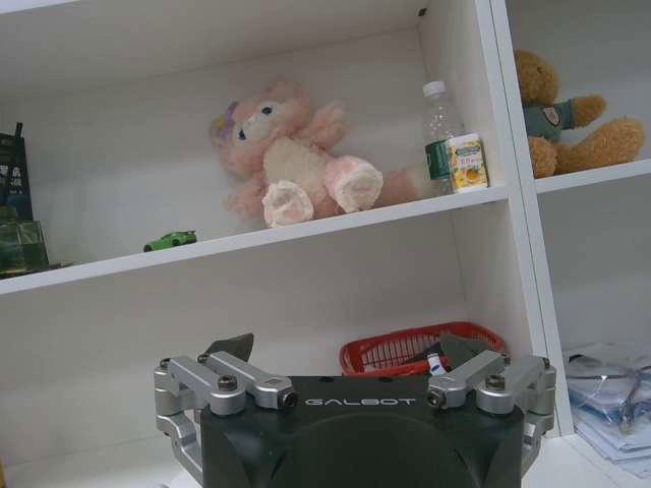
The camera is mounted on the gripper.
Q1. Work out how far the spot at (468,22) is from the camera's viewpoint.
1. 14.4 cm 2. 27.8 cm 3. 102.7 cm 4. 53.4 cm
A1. 4

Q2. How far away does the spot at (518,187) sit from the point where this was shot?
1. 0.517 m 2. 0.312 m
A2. 1

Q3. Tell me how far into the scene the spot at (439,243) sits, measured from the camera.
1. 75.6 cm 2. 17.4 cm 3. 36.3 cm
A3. 1

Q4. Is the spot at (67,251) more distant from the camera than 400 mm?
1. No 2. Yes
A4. 2

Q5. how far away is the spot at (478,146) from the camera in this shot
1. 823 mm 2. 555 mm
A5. 2

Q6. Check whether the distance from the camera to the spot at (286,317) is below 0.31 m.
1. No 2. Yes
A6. 1

